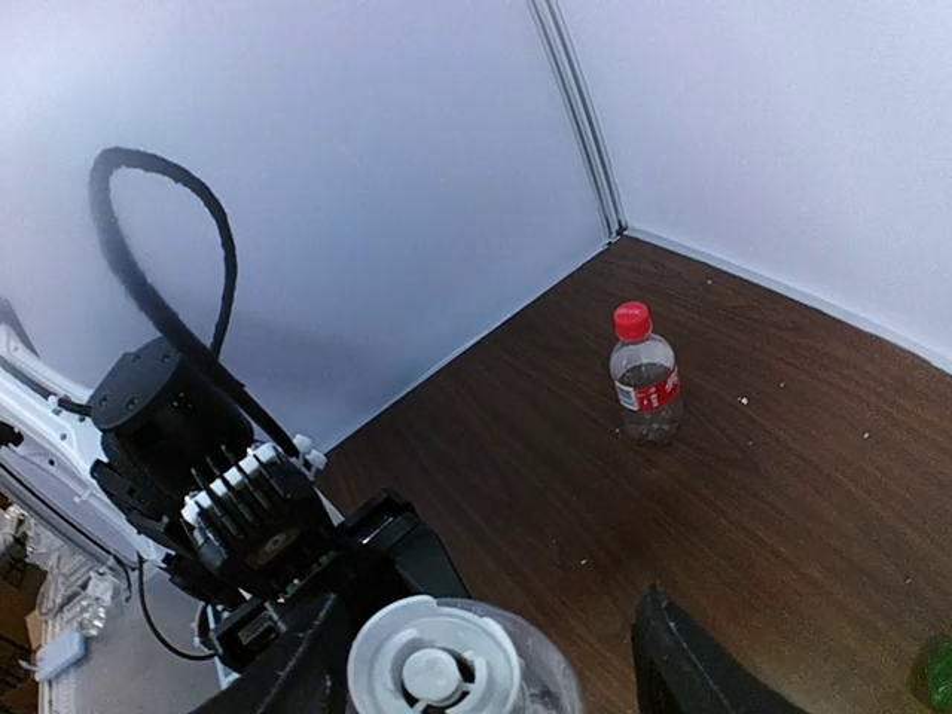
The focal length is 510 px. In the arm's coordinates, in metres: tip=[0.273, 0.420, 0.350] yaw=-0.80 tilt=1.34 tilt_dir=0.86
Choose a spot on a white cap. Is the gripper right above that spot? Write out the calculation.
White cap: at (421, 655)
Going straight down, the gripper lands at: (525, 653)
Offset right in the image ≈ -0.026 m
Offset up in the image ≈ 0.002 m
Image right, in the arm's axes = (cos(yaw), sin(yaw)) = (cos(-0.80), sin(-0.80)) = (0.697, -0.717)
Image up, in the arm's axes = (-sin(yaw), cos(yaw)) = (0.717, 0.697)
Move = offset right · image right + offset up · image up = -0.026 · (0.697, -0.717) + 0.002 · (0.717, 0.697) = (-0.017, 0.020) m
New position = tip + move = (0.273, 0.420) + (-0.017, 0.020) = (0.256, 0.440) m
Distance to move = √((-0.017)² + 0.020²) = 0.026 m
Lined up (within 0.02 m)? 0.026 ≥ 0.02, so no
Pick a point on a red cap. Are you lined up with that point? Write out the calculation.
Red cap: at (632, 316)
Going straight down, the gripper lands at: (525, 653)
Offset right in the image ≈ 0.068 m
Offset up in the image ≈ 0.299 m
Image right, in the arm's axes = (cos(yaw), sin(yaw)) = (cos(-0.80), sin(-0.80)) = (0.697, -0.717)
Image up, in the arm's axes = (-sin(yaw), cos(yaw)) = (0.717, 0.697)
Move = offset right · image right + offset up · image up = 0.068 · (0.697, -0.717) + 0.299 · (0.717, 0.697) = (0.262, 0.160) m
New position = tip + move = (0.273, 0.420) + (0.262, 0.160) = (0.535, 0.580) m
Distance to move = √(0.262² + 0.160²) = 0.307 m
Lined up (within 0.02 m)? 0.307 ≥ 0.02, so no
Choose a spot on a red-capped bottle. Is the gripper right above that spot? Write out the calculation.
Red-capped bottle: at (643, 365)
Going straight down, the gripper lands at: (525, 653)
Offset right in the image ≈ 0.066 m
Offset up in the image ≈ 0.290 m
Image right, in the arm's axes = (cos(yaw), sin(yaw)) = (cos(-0.80), sin(-0.80)) = (0.697, -0.717)
Image up, in the arm's axes = (-sin(yaw), cos(yaw)) = (0.717, 0.697)
Move = offset right · image right + offset up · image up = 0.066 · (0.697, -0.717) + 0.290 · (0.717, 0.697) = (0.254, 0.155) m
New position = tip + move = (0.273, 0.420) + (0.254, 0.155) = (0.527, 0.575) m
Distance to move = √(0.254² + 0.155²) = 0.298 m
Lined up (within 0.02 m)? 0.298 ≥ 0.02, so no
